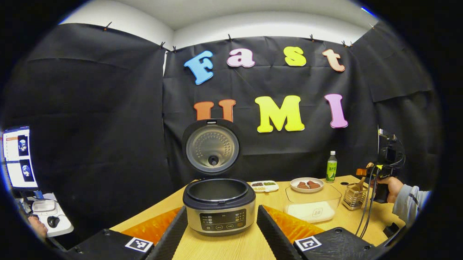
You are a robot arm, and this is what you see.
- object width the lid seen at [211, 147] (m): 0.189
